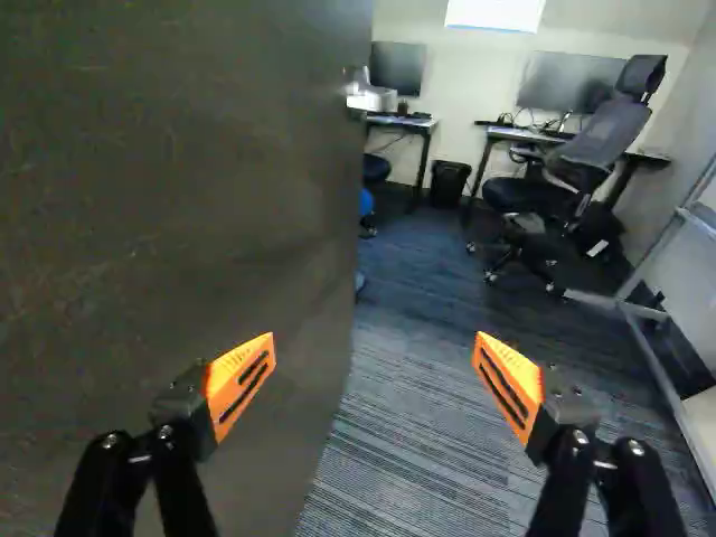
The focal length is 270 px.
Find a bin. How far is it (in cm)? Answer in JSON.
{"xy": [450, 182], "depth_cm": 260.2}
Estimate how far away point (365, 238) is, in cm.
211.1
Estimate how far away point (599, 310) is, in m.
1.598
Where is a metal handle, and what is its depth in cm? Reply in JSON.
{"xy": [365, 95], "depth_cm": 44.3}
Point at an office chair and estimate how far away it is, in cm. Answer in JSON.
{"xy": [576, 163], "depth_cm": 124.4}
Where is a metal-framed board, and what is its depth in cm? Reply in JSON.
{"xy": [659, 368], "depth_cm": 115.8}
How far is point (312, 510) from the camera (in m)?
0.782
